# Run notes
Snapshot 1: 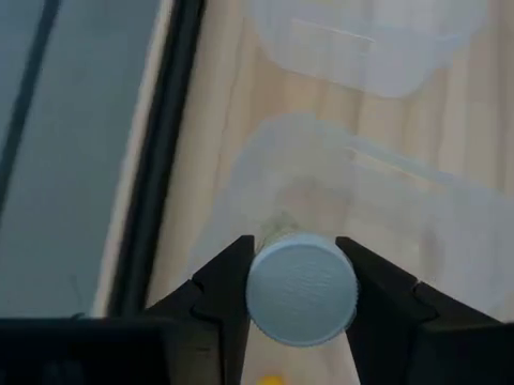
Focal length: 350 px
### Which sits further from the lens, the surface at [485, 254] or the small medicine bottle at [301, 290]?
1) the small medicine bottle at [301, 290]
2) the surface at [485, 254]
2

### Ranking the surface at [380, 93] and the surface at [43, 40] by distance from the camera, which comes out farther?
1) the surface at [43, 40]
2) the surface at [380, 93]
1

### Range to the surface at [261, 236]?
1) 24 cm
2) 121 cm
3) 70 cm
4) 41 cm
1

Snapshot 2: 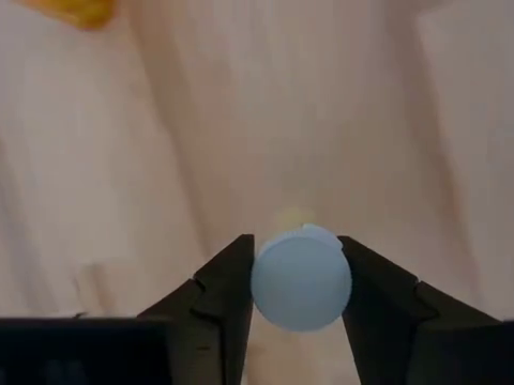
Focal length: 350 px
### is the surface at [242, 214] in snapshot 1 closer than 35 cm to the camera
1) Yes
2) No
1

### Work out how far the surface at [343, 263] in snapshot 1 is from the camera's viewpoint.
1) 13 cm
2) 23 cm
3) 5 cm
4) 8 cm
4

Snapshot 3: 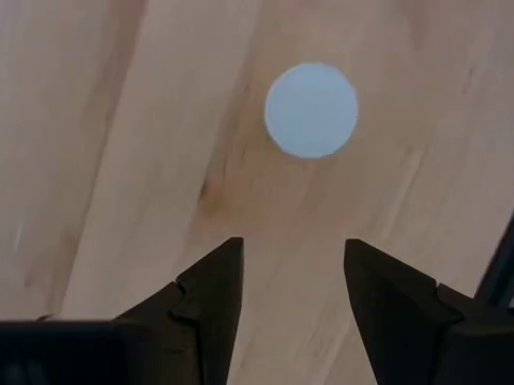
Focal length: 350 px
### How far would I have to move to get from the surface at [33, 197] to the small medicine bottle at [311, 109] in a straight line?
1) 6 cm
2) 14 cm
2

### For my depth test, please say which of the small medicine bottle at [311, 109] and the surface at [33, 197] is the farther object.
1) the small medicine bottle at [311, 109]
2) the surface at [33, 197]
2

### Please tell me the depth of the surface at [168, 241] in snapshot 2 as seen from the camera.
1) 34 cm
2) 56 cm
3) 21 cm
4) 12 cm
3

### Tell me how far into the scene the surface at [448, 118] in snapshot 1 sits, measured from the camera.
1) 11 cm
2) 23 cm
2

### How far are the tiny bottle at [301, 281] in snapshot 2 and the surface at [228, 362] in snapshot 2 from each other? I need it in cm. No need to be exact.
3 cm

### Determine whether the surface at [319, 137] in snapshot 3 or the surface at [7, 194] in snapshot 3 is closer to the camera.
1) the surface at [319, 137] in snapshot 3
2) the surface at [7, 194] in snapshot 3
1

